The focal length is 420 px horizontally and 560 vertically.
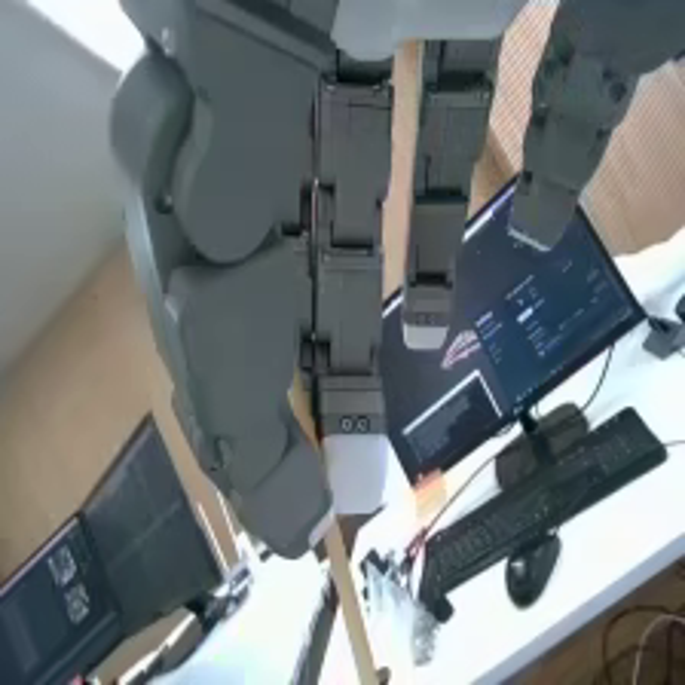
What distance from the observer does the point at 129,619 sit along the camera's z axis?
1.093m

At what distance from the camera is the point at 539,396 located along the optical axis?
2.843ft

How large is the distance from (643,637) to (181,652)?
1352 millimetres

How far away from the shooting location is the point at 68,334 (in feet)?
9.914

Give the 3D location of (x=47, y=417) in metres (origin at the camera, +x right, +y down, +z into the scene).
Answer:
(-2.184, 0.421, 3.027)

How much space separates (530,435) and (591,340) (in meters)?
0.204

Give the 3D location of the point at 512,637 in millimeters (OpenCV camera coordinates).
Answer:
(219, 297, 552)

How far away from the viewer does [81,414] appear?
9.861ft

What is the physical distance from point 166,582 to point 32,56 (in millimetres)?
2053

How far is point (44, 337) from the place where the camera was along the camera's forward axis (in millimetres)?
3039

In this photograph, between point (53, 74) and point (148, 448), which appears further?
point (53, 74)

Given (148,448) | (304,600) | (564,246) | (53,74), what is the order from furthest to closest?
1. (53,74)
2. (304,600)
3. (148,448)
4. (564,246)

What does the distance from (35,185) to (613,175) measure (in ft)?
10.592

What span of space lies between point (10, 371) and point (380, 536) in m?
3.211

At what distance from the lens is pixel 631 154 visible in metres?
2.206

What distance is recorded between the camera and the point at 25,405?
3.047 metres

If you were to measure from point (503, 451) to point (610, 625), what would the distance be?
0.864 m

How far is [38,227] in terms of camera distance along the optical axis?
257.3 cm

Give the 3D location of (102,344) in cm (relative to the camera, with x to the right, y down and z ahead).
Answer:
(-176.1, 1.7, 299.8)

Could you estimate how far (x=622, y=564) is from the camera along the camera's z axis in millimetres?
520

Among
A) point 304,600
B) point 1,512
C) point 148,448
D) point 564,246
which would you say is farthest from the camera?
point 1,512

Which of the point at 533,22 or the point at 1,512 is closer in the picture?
the point at 533,22
